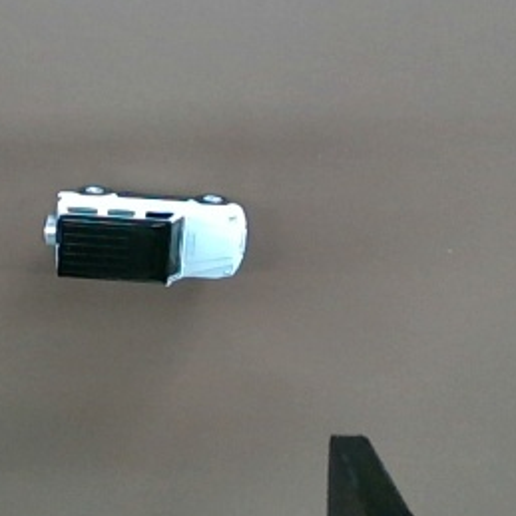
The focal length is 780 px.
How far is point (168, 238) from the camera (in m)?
0.484
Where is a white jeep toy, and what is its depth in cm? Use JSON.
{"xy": [112, 236], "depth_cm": 48.4}
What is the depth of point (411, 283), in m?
0.541
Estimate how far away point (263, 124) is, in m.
0.518
